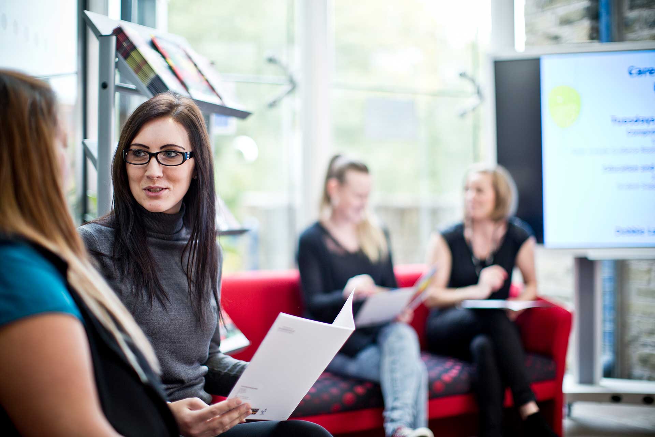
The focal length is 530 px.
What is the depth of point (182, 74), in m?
1.697
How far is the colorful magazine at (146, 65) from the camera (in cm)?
151.0
